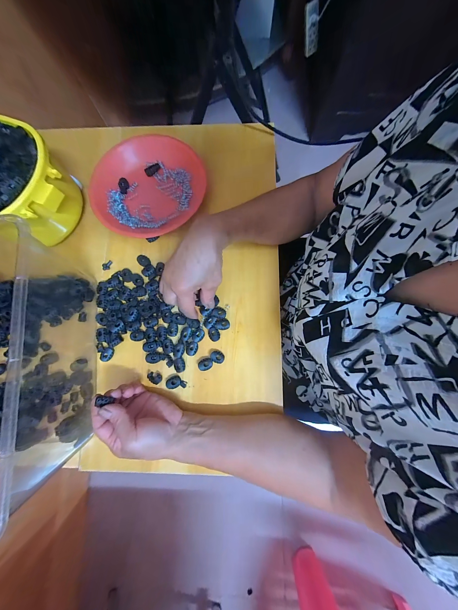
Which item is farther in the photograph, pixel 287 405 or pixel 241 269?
pixel 287 405

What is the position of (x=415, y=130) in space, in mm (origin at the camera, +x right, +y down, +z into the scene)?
(152, -142, 167)

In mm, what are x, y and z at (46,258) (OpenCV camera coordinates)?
(-305, -77, 343)

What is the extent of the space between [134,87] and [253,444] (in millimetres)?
1345

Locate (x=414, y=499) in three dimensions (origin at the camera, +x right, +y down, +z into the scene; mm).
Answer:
(140, 147, 154)

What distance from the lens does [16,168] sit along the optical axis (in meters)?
0.264

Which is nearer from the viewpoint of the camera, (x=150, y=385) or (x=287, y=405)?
(x=150, y=385)

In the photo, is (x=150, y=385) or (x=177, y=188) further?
(x=177, y=188)

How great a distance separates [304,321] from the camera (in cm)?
25.0

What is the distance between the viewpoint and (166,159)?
375 mm

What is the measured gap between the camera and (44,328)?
0.332m

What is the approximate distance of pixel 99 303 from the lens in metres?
0.333

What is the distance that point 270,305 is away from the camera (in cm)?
34.2

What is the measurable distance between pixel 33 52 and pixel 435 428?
3.328 ft

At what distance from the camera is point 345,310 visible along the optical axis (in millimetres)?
208

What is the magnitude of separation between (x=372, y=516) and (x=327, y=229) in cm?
30.8

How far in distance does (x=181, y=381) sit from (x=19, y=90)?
2.701 feet

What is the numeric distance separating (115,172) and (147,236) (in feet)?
0.489

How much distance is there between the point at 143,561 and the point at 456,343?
1106 millimetres

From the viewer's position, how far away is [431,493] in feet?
0.468

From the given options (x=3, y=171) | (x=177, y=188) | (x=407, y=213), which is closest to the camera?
(x=407, y=213)

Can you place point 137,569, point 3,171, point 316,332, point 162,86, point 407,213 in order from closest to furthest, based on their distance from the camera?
point 407,213 → point 316,332 → point 3,171 → point 137,569 → point 162,86

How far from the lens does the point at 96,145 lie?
416 millimetres
